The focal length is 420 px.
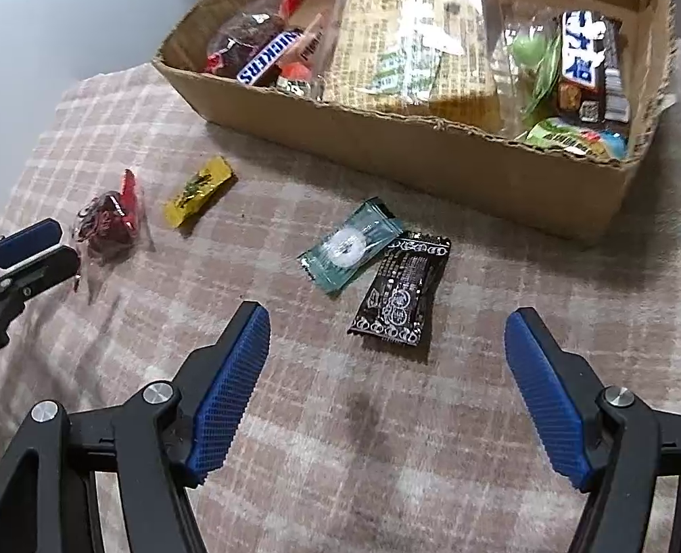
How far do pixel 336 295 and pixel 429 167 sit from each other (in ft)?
0.23

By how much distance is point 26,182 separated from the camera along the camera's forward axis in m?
0.36

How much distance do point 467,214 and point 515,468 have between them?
108 mm

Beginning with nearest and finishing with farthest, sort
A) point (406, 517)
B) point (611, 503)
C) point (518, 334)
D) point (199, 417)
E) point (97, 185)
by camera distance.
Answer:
point (611, 503) < point (199, 417) < point (518, 334) < point (406, 517) < point (97, 185)

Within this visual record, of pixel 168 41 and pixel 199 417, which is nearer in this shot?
pixel 199 417

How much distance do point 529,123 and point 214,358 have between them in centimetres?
14.9

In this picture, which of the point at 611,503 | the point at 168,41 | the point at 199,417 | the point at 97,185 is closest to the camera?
the point at 611,503

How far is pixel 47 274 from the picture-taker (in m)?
0.19

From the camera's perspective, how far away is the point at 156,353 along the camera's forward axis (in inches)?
8.34

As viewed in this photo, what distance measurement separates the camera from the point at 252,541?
0.519 ft

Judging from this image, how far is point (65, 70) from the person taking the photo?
1.384 feet

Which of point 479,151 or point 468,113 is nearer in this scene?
point 479,151

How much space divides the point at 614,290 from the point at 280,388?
146 millimetres

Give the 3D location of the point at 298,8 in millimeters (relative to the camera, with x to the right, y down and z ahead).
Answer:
(-36, -199, 266)

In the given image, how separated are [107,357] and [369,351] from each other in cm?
16.4

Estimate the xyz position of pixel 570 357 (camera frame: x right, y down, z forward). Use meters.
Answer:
(0.053, 0.021, 0.087)

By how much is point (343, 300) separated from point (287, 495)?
0.299 feet

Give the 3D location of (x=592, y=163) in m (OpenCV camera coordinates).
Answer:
(0.069, -0.029, 0.096)

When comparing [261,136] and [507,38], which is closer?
[507,38]

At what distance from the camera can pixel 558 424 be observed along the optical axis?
0.251 feet

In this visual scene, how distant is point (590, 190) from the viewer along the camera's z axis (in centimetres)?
11.0

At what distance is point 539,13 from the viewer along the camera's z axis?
0.595 feet

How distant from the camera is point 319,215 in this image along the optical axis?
20.2 centimetres
